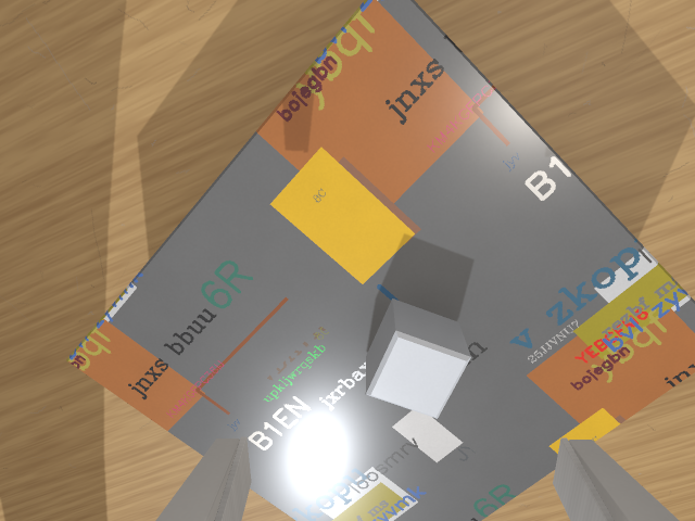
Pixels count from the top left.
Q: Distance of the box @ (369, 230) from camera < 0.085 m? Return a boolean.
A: false
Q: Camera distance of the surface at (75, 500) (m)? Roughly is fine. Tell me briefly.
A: Estimated at 0.31 m.
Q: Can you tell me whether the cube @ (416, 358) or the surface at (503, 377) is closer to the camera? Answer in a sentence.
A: The cube @ (416, 358) is nearer.
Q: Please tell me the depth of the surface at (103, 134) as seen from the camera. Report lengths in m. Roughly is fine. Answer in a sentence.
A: I'd say 0.23 m.
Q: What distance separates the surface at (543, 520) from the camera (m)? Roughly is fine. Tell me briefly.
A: Roughly 0.30 m from the viewpoint.
